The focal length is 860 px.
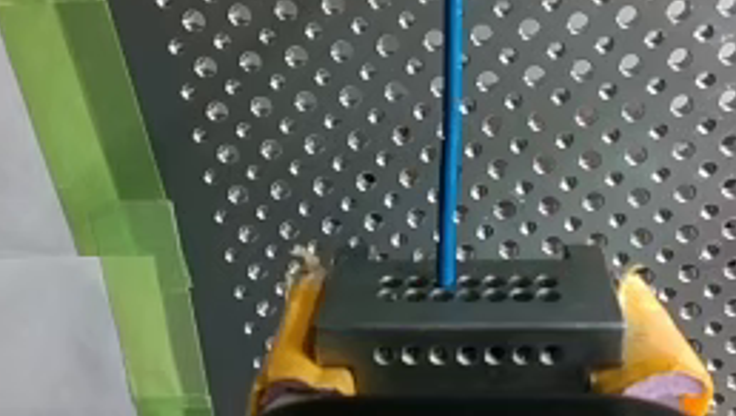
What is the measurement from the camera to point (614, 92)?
0.355 metres

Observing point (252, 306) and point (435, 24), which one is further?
point (252, 306)

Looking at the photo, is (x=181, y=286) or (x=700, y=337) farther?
(x=181, y=286)

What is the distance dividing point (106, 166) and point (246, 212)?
0.216 ft

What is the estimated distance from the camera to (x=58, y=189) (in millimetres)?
415

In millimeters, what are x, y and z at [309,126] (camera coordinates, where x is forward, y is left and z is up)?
(382, 26, 36)

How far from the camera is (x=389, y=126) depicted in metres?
0.376

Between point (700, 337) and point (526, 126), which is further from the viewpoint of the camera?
point (700, 337)

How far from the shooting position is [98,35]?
380 millimetres

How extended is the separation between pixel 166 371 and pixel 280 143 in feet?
0.463

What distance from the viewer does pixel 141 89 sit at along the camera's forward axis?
38.8cm

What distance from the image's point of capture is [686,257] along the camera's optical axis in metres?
0.379

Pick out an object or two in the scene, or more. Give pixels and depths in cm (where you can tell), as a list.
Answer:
- connector (469, 300)
- blue cable (457, 38)
- perforated table (728, 81): 34.5 cm

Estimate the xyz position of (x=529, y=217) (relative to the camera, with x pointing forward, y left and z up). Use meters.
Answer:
(0.383, -0.073, -0.005)

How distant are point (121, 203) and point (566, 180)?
0.205m

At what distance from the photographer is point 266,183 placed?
0.396m

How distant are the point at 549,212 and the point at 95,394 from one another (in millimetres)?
254

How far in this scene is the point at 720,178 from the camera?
1.185ft
